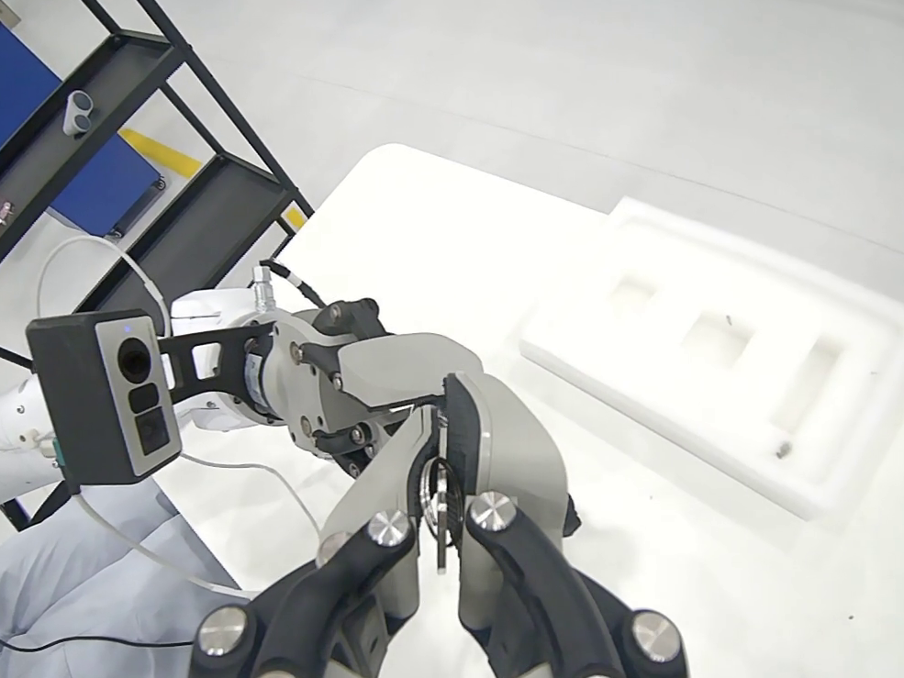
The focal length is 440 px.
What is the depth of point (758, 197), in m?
1.109
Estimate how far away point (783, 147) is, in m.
1.140
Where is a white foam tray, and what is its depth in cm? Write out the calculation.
Pixel: (781, 371)
Edges: (590, 258), (891, 432)
Apparent span = √((891 - 590)² + (432 - 258)²) = 348 px
Physical span ≈ 32.5 cm
Depth = focal length × physical span / apparent span = 440 × 32.5 / 348 = 41.1 cm
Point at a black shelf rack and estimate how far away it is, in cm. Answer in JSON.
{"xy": [234, 199], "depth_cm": 108.9}
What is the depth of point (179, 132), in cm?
201.6
